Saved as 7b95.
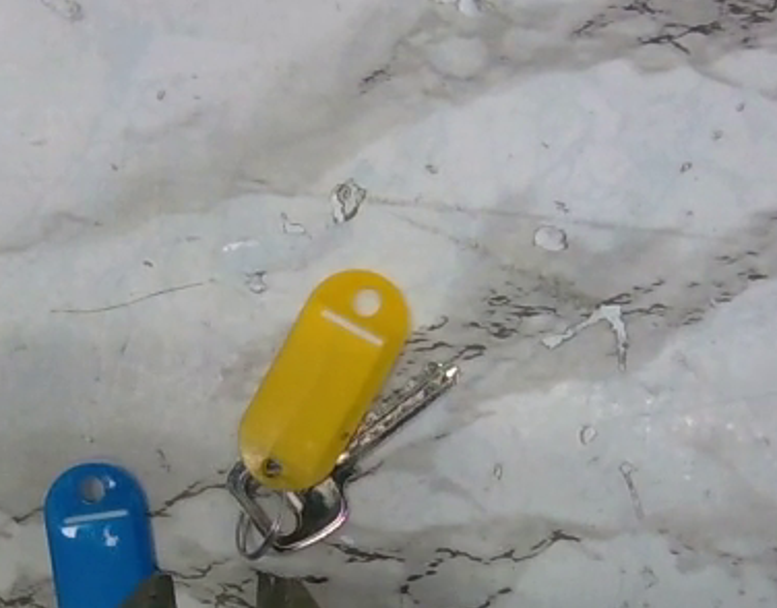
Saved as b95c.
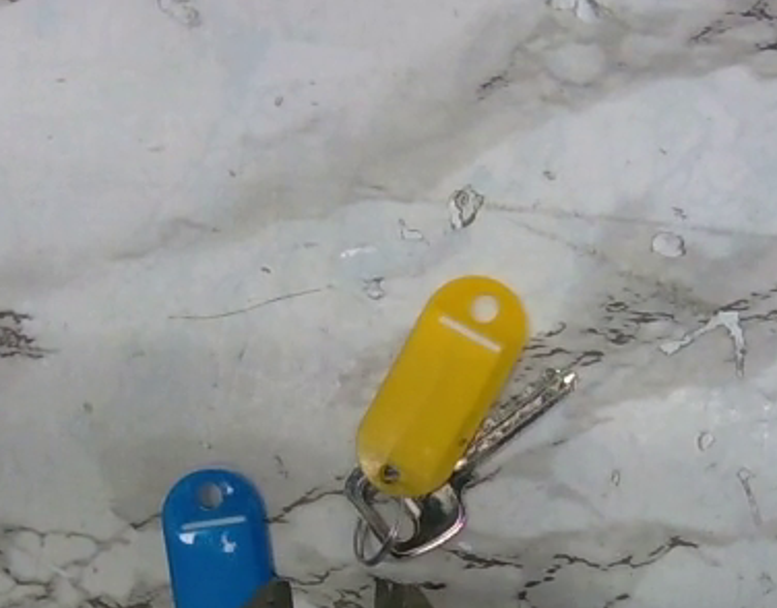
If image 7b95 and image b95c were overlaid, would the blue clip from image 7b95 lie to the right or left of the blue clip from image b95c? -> Left
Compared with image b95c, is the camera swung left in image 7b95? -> No
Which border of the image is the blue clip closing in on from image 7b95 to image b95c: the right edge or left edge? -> Right edge
